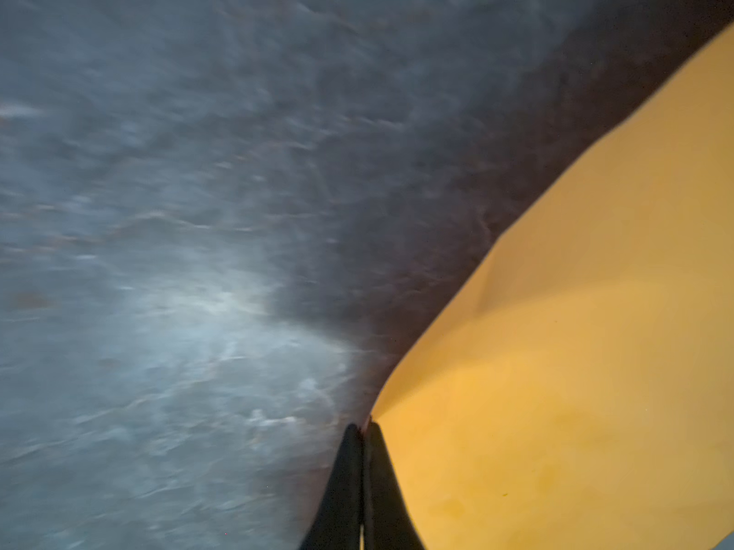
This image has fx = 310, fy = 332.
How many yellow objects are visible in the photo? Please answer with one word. One
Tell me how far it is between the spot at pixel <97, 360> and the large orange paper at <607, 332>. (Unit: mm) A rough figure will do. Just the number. 187
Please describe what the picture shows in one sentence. The picture shows dark gripper tips at the edge of a smooth yellow-orange, sheet-like item, which lies against a mottled dark grey surface with a bright patch of reflected light.
